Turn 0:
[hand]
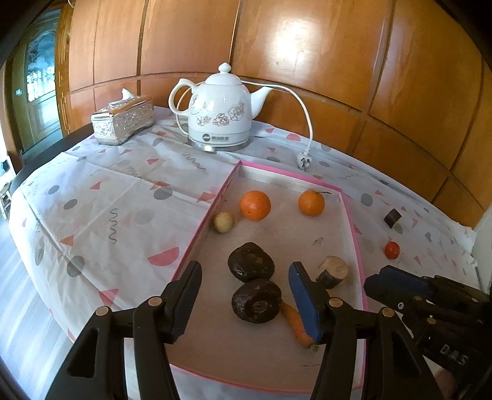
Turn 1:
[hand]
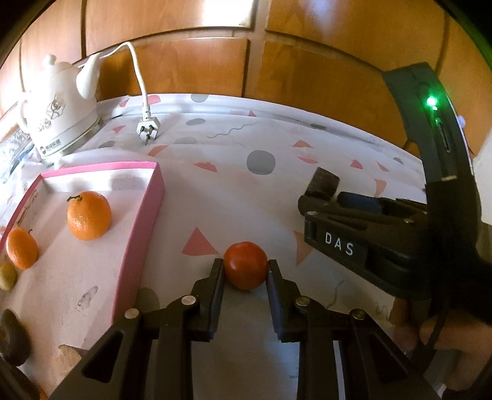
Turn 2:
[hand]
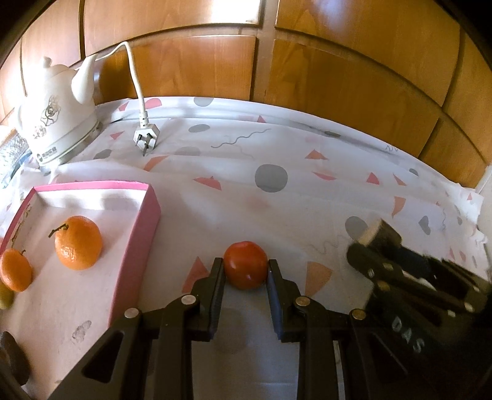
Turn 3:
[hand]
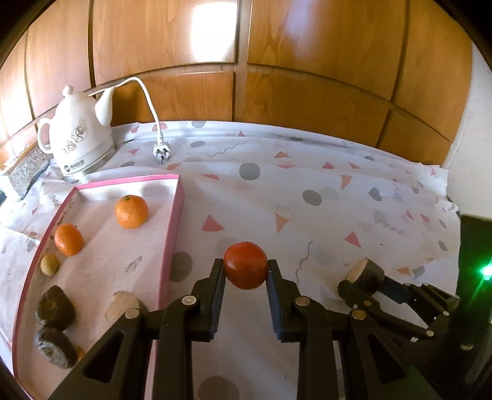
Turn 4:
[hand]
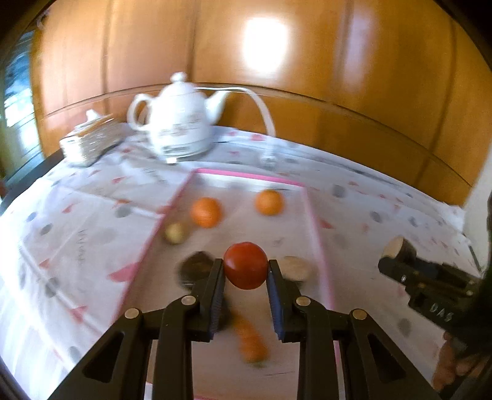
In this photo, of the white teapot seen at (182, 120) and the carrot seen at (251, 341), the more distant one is the white teapot.
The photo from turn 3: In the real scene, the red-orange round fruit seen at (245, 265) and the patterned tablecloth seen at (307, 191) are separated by 19.9 cm, point to point.
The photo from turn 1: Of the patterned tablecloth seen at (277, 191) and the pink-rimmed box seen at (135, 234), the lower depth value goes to the pink-rimmed box.
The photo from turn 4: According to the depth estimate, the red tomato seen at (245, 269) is 10.8 cm from the camera.
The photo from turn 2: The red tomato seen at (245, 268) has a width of 2.6 cm.
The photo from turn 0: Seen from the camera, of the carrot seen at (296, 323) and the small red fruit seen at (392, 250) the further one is the small red fruit.
